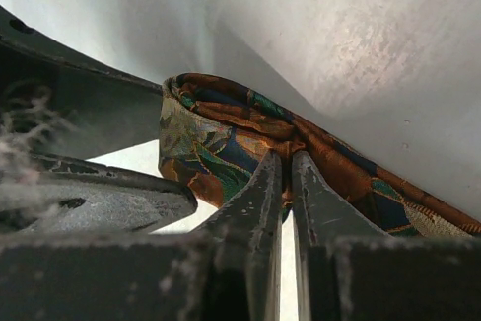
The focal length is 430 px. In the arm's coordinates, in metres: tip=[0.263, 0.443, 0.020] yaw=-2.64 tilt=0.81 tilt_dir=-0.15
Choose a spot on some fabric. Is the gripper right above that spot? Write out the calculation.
Fabric: pixel (213, 141)
Where the gripper would land: (306, 145)
Error right in the picture ≈ -0.024 m
Error up in the picture ≈ 0.004 m
Picture right, in the arm's axes = (cos(yaw), sin(yaw)) = (cos(-2.64), sin(-2.64)) = (-0.877, -0.481)
Picture up, in the arm's axes = (-sin(yaw), cos(yaw)) = (0.481, -0.877)
Move = error right × picture right + error up × picture up = -0.024 × (-0.877, -0.481) + 0.004 × (0.481, -0.877) = (0.023, 0.008) m
Goal = tip + move = (0.263, 0.443) + (0.023, 0.008) = (0.286, 0.451) m
Length of the move = √(0.023² + 0.008²) = 0.024 m
Lined up (within 0.02 m)? 0.024 ≥ 0.02, so no
